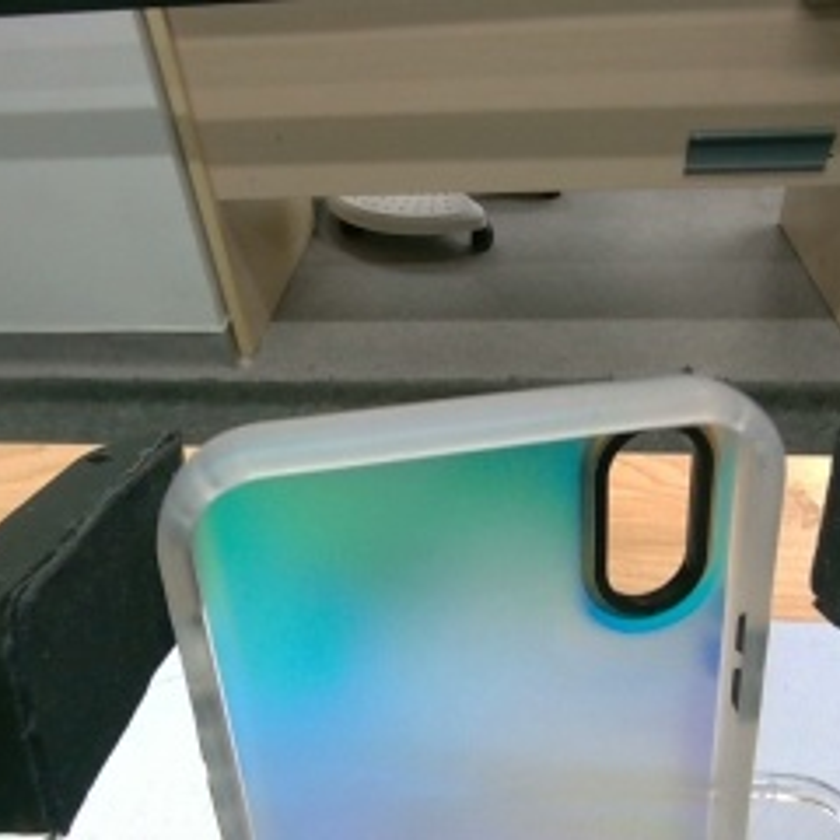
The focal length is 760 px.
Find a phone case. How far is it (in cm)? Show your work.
Location: (432, 691)
Endpoints: (173, 609), (768, 609)
Size in pixels = 768 - 173 = 595 px
True size ≈ 6.6 cm
Depth = focal length * true size / size in pixels = 760 * 6.6 / 595 = 8.4 cm
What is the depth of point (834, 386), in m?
1.333
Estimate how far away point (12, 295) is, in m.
1.442
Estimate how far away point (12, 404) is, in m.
1.443
